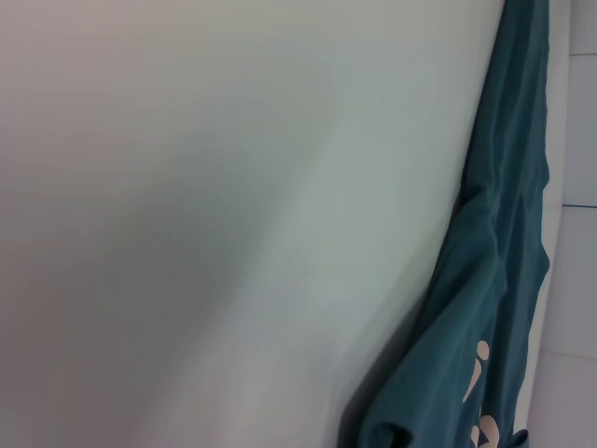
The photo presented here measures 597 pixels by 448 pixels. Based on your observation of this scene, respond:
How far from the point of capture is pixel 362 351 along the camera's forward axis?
20.6 cm

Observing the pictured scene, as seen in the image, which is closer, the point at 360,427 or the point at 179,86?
the point at 179,86

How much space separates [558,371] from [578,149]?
46.9cm

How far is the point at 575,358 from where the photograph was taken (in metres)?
1.094

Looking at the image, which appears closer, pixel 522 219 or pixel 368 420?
pixel 368 420

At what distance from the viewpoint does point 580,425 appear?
100.8 cm

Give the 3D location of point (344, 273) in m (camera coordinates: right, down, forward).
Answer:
(0.017, 0.015, 0.185)

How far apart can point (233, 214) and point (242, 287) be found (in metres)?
0.018

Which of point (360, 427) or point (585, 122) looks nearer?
point (360, 427)

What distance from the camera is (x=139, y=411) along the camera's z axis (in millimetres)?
108

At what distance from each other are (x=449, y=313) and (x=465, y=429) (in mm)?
158

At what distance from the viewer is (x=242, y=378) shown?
5.43 inches

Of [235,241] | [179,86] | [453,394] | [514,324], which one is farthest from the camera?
[514,324]

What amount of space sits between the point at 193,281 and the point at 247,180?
2.7cm

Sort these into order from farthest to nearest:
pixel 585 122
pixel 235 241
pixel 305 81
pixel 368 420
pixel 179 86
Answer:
1. pixel 585 122
2. pixel 368 420
3. pixel 305 81
4. pixel 235 241
5. pixel 179 86

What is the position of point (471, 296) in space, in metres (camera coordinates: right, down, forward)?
(0.085, 0.032, 0.270)

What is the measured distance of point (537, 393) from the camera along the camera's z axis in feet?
3.512

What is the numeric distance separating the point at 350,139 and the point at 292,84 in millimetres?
41

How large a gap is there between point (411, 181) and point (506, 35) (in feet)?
0.706

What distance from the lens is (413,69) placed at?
9.11 inches

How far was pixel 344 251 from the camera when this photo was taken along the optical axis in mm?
184

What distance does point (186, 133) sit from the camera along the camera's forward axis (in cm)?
11.0

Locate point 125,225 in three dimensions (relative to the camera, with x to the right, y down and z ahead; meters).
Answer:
(-0.029, 0.000, 0.100)
